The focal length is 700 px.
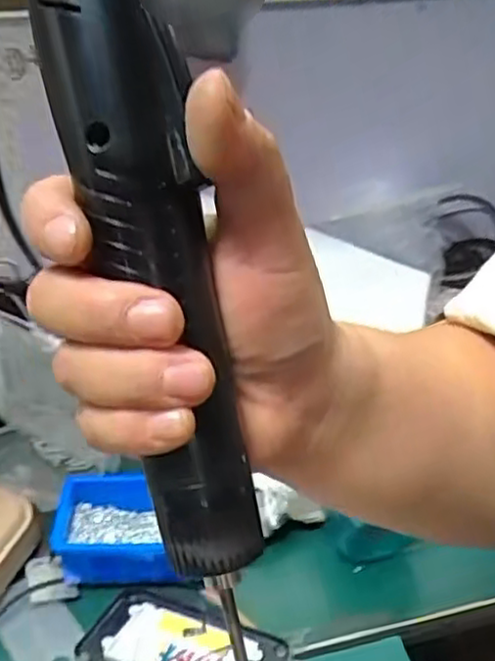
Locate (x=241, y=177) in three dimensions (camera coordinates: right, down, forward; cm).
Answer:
(-0.2, -4.2, 20.1)

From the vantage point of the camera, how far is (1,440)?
2.382 ft

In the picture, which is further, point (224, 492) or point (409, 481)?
point (409, 481)

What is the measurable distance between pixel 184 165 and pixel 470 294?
0.22 m

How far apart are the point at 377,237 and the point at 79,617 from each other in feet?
1.99

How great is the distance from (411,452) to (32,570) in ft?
1.53

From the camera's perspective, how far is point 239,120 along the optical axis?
0.19 metres

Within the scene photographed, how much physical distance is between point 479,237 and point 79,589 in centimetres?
83.0

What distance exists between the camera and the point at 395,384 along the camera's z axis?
0.862ft

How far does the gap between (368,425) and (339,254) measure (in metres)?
0.66

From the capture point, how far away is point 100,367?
0.20 m

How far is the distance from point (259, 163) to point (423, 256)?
2.727 ft

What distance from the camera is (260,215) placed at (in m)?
0.21

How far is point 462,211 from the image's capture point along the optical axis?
1108 millimetres

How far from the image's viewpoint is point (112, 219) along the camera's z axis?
20.3cm

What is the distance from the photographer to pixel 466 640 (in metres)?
0.67

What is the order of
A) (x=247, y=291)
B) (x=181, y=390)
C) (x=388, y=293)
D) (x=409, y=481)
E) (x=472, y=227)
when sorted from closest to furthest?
(x=181, y=390)
(x=247, y=291)
(x=409, y=481)
(x=388, y=293)
(x=472, y=227)

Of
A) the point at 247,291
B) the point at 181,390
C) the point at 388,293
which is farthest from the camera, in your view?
the point at 388,293

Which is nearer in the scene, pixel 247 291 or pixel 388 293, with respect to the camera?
pixel 247 291

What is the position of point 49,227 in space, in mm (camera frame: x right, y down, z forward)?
(-56, -29, 198)

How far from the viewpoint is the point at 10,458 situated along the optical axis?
71.6 centimetres

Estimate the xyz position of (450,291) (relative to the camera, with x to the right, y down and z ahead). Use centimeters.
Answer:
(29.9, -5.6, 108.1)

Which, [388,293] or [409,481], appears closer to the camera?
[409,481]
